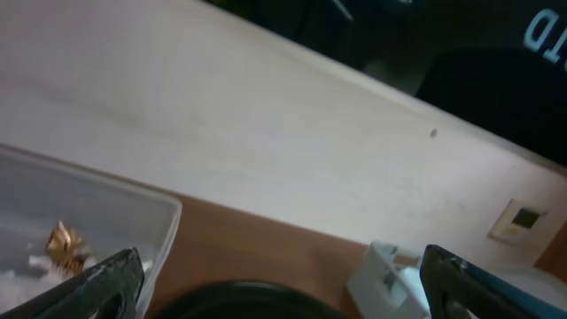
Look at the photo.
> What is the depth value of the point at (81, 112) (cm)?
approx. 55 cm
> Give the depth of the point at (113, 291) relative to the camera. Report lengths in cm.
approx. 8 cm
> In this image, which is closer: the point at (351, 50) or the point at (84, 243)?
the point at (84, 243)
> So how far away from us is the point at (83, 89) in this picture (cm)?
approx. 54 cm
